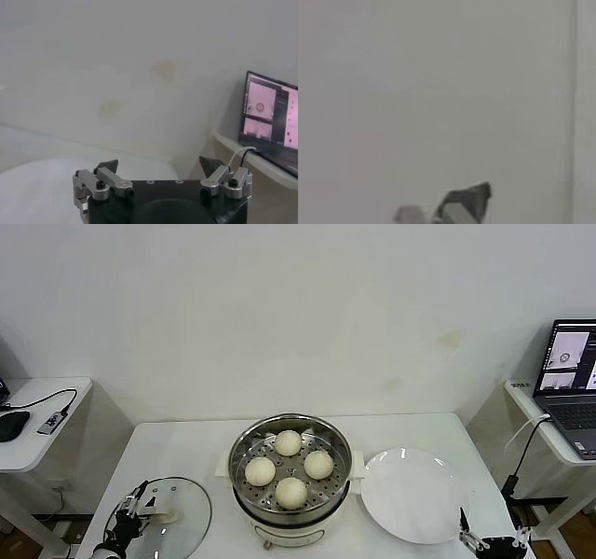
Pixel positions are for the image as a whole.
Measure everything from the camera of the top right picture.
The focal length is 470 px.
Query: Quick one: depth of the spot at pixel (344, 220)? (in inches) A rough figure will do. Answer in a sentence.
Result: In camera coordinates, the spot at pixel (344, 220) has a depth of 23 in.
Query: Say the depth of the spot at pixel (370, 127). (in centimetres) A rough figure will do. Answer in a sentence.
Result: Measured from the camera, the spot at pixel (370, 127) is 58 cm away.
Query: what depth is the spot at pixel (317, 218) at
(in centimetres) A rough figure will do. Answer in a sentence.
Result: From the lens, the spot at pixel (317, 218) is about 59 cm away.
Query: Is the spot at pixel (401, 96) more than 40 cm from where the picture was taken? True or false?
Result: true
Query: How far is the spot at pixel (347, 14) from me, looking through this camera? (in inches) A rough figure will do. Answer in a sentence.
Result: Seen from the camera, the spot at pixel (347, 14) lies at a depth of 23 in.
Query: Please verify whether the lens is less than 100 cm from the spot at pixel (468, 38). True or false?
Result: true
